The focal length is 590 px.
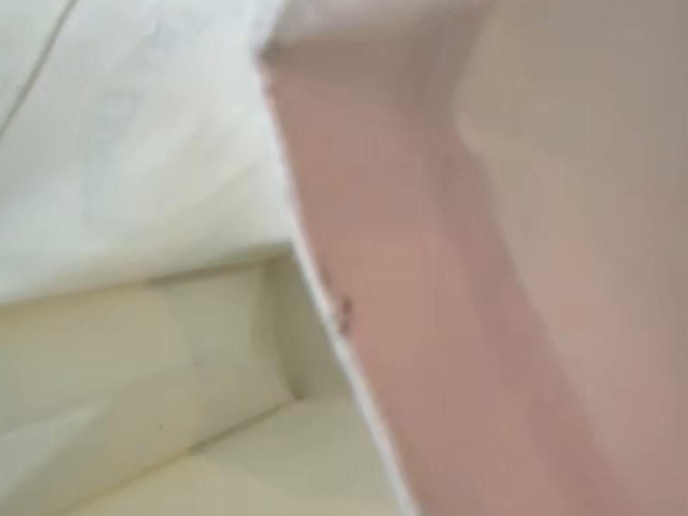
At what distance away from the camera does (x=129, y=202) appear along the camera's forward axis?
207mm

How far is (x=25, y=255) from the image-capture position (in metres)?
0.21

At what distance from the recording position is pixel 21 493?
25.5cm

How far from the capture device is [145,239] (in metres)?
0.23

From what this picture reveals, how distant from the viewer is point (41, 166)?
0.592 feet

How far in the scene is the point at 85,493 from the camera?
10.56 inches
